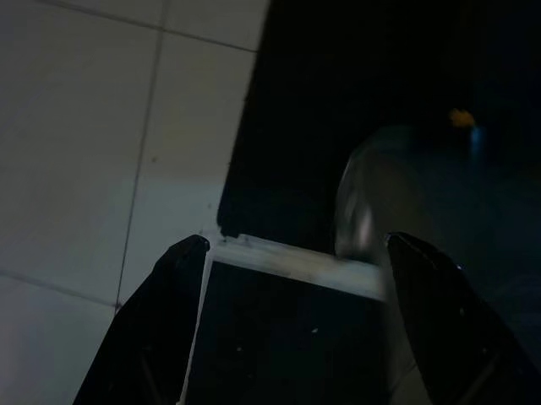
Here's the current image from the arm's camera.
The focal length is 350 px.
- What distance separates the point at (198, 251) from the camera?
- About 10.1 centimeters.
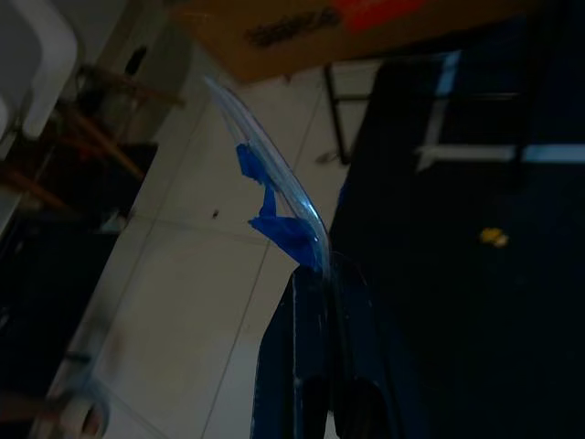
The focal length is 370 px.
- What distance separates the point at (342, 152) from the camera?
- About 98.2 centimeters.
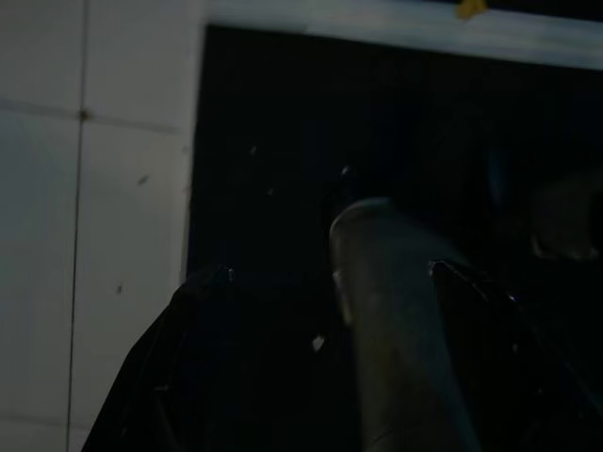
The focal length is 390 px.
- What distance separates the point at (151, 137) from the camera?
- About 59.9 centimeters.
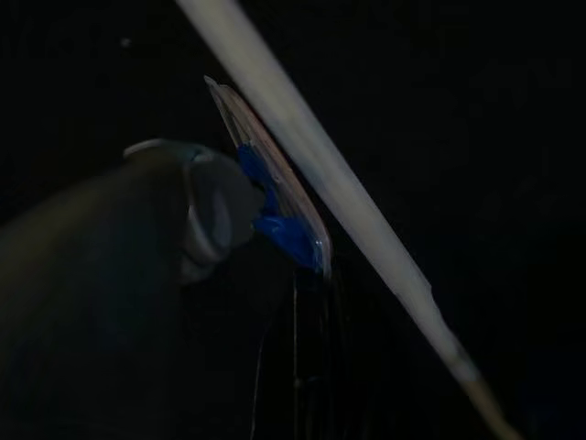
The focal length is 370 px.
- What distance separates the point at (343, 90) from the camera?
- About 46.9 centimeters.
